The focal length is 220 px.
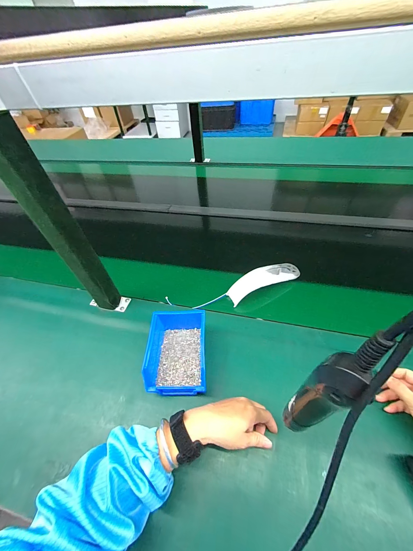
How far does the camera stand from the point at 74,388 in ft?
1.418

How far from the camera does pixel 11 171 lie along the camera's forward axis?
0.986ft

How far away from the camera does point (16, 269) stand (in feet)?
2.602

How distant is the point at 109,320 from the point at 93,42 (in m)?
0.478

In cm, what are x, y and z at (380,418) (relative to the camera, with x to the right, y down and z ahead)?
(28.4, 23.3, 35.8)

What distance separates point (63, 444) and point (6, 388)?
0.183 meters

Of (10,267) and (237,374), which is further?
(10,267)

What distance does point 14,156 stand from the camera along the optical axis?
29.9 centimetres

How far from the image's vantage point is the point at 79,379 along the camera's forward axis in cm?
44.3

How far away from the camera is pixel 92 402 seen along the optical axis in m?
0.411

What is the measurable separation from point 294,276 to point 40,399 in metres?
0.604

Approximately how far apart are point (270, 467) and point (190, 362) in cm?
20.2

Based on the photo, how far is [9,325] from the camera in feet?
1.745

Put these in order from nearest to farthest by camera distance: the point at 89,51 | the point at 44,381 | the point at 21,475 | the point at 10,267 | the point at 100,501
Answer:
the point at 89,51 < the point at 100,501 < the point at 21,475 < the point at 44,381 < the point at 10,267

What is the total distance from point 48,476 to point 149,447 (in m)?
0.198

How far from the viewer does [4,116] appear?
0.279 meters

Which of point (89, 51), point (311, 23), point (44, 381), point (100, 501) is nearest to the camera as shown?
point (311, 23)

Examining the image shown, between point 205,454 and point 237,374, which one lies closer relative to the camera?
point 205,454

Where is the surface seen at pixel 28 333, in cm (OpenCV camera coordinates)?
(-41.6, 13.5, 51.3)

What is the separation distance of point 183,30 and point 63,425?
0.573 metres

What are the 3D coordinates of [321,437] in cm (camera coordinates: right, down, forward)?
(18.4, 25.9, 35.2)

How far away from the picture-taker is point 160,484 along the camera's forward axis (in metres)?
0.270

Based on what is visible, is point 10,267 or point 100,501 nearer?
point 100,501
